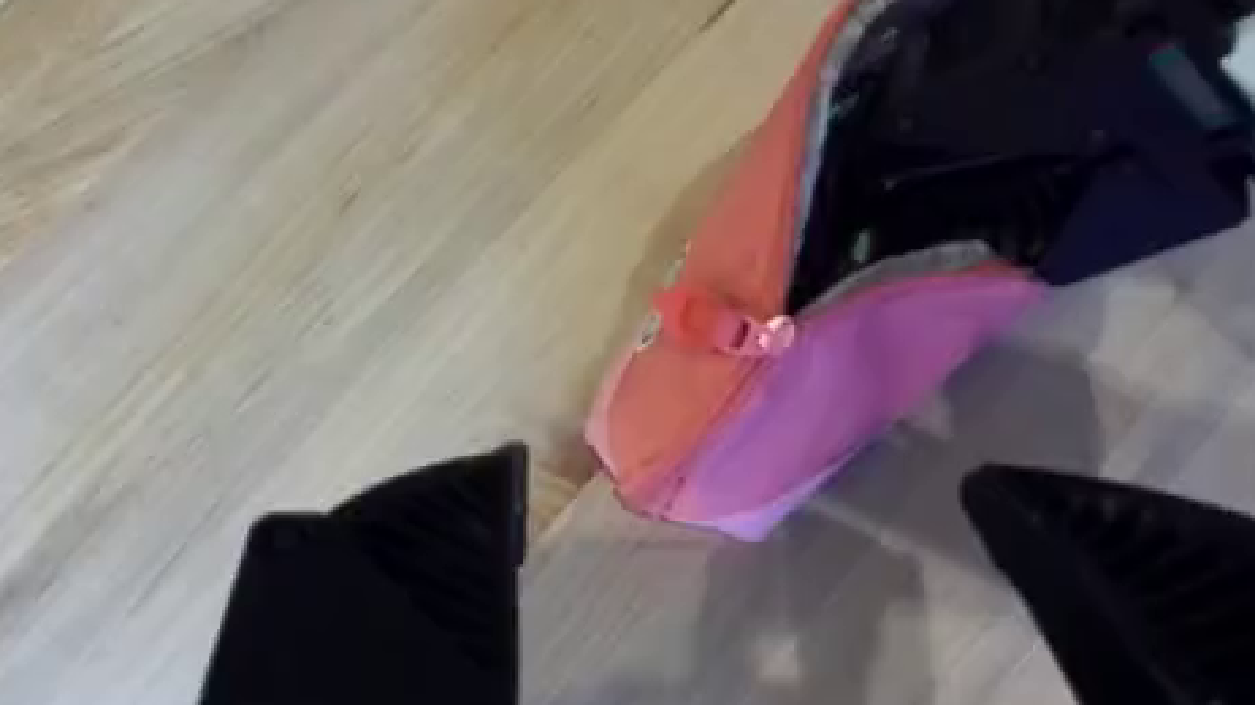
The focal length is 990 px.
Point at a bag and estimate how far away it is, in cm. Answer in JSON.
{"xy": [795, 351], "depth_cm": 28.4}
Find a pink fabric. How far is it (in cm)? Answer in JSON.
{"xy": [879, 348], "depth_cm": 29.9}
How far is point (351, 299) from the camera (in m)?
0.386
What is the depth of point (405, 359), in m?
0.380
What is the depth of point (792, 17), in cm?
41.2
